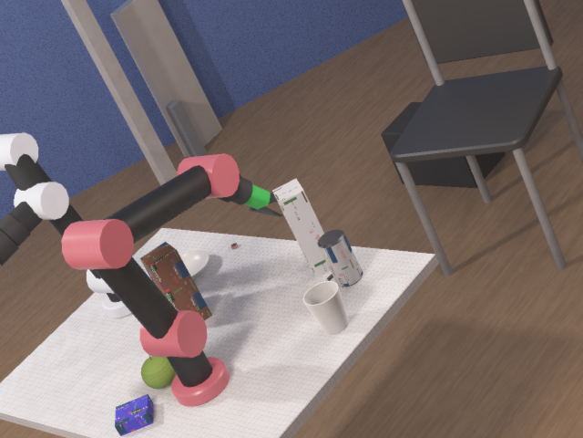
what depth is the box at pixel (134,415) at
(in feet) 10.0
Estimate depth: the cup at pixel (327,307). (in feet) 9.8
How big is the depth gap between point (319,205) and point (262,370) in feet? 6.5
